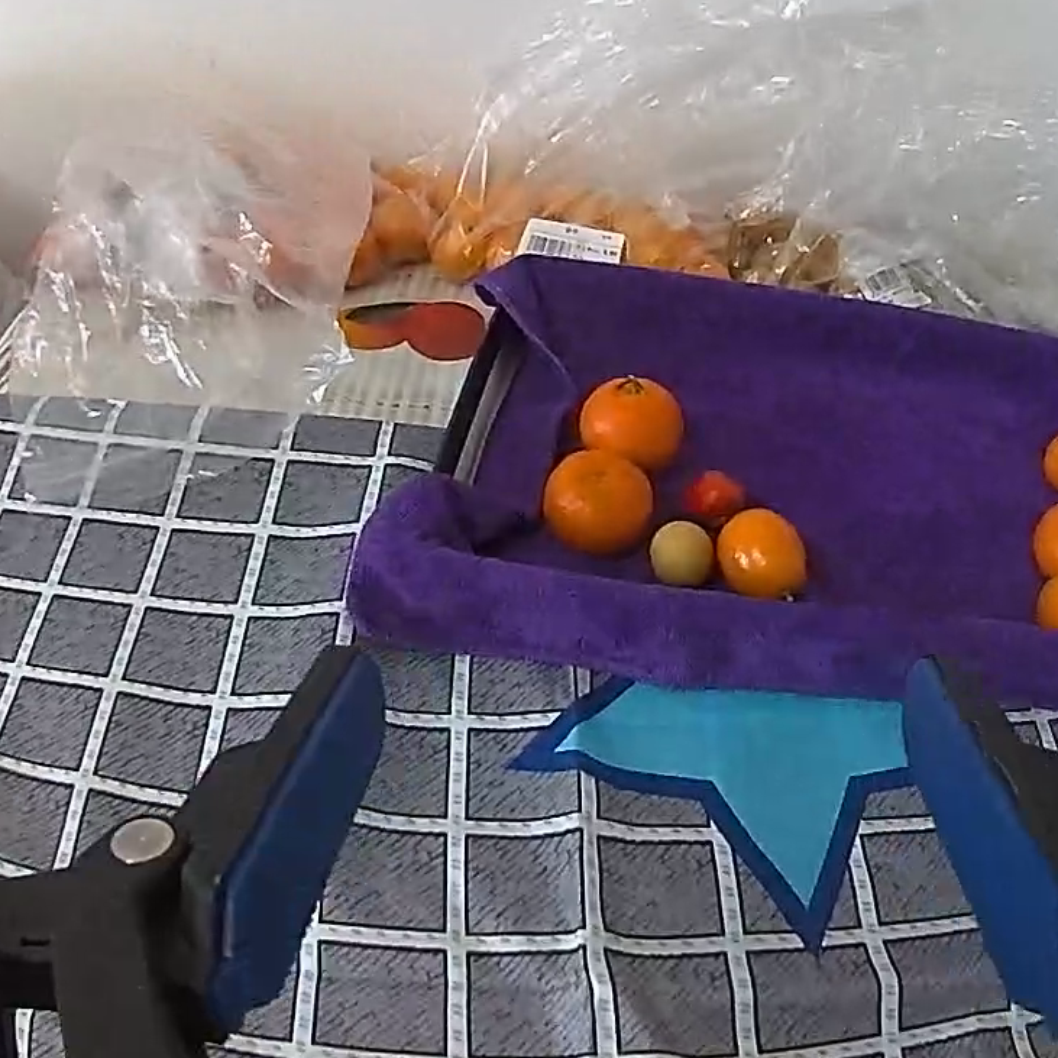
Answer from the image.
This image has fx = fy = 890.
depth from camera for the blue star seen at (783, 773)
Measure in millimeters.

275

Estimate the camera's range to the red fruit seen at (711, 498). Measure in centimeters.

34.1

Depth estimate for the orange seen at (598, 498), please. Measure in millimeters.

322

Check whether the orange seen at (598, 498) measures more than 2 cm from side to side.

Yes.

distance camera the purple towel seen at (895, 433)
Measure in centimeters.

41.2

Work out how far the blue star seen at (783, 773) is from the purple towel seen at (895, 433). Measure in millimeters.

191

